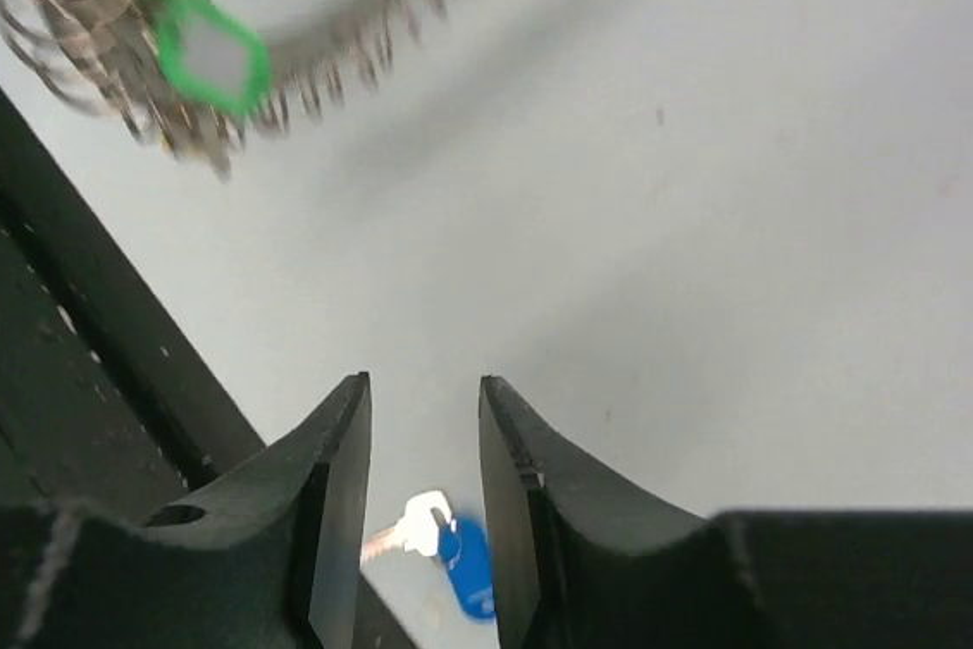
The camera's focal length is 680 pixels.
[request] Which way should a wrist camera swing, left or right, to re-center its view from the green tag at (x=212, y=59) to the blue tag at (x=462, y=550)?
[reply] right
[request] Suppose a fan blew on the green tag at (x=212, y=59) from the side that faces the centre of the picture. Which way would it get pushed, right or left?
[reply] left
